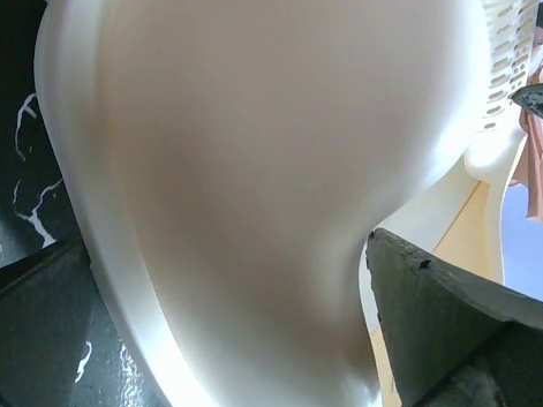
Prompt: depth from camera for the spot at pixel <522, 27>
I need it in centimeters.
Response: 32.3 cm

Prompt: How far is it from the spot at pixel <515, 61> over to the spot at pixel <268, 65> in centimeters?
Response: 27.7 cm

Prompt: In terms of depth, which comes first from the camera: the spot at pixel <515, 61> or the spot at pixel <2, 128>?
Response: the spot at pixel <2, 128>

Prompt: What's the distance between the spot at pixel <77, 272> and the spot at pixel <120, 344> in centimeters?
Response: 14.6 cm

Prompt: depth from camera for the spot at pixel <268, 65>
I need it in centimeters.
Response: 13.2 cm

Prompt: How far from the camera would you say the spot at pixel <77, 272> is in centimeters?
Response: 12.0 cm

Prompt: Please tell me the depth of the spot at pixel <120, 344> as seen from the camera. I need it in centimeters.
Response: 24.9 cm

